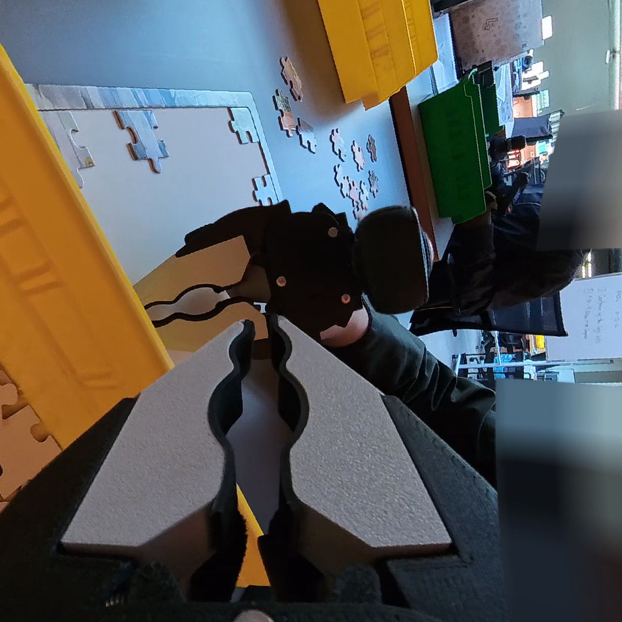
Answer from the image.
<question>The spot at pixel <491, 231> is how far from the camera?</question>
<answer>1225 millimeters</answer>
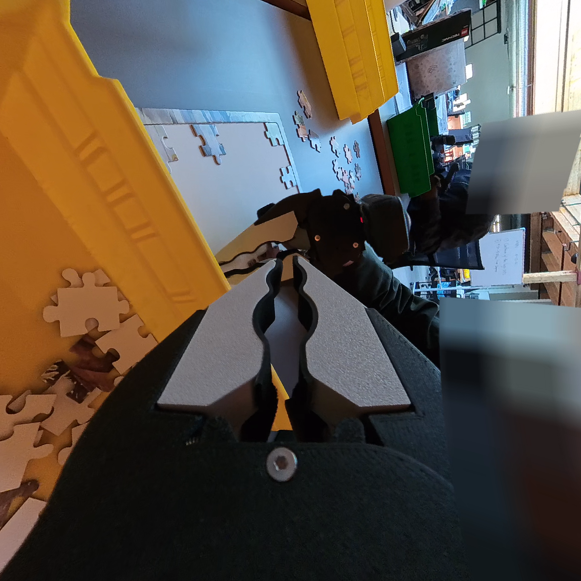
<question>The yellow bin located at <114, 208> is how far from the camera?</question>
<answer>150 millimeters</answer>
